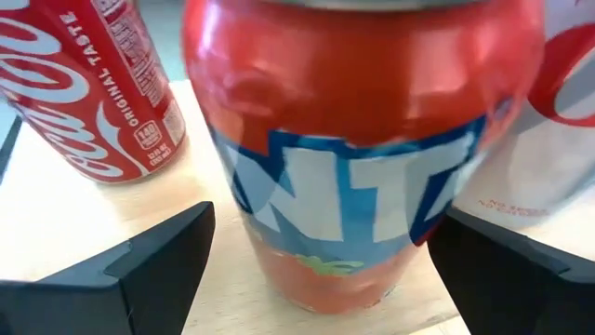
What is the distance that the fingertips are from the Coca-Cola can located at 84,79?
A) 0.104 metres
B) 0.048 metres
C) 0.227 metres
A)

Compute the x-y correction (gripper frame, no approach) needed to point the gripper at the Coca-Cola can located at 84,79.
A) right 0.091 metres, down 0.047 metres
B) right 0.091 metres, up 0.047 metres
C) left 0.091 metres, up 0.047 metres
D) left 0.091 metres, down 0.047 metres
C)

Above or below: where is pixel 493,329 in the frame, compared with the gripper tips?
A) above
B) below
B)

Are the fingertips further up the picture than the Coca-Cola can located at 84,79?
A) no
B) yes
A)

